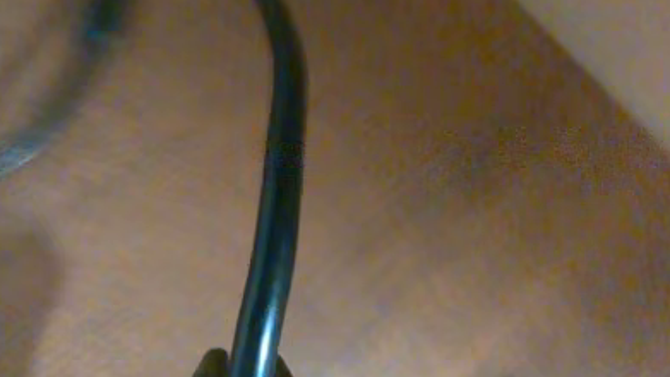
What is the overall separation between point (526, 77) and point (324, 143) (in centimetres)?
9.7

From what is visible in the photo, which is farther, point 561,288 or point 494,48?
point 494,48

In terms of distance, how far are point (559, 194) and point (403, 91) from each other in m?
0.071

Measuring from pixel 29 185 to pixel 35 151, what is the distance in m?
0.012

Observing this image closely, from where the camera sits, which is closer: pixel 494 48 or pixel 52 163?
pixel 52 163

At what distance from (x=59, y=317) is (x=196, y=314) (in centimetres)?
4.0

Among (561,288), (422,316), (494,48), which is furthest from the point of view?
(494,48)

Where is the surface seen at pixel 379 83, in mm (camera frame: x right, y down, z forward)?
(16, -41, 218)

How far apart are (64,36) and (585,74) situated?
8.38 inches

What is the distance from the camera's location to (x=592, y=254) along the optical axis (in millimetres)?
222

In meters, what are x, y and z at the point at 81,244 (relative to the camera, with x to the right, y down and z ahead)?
(-0.077, 0.017, 0.161)

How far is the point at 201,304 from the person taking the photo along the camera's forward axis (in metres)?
0.167

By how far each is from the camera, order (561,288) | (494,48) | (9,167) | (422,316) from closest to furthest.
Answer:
1. (9,167)
2. (422,316)
3. (561,288)
4. (494,48)

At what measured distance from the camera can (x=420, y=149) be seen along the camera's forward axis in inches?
8.41

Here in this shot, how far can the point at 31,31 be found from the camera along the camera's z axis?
0.584 feet

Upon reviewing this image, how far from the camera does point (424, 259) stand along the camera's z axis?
0.651 ft

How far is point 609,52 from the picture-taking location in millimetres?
251

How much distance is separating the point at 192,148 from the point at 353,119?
2.41 inches

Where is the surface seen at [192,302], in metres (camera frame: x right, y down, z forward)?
(-0.044, 0.035, 0.167)

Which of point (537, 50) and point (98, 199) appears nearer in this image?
point (98, 199)

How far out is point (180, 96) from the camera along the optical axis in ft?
0.619

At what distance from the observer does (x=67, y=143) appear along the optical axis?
17.0cm

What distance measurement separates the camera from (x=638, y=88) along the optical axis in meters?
0.250
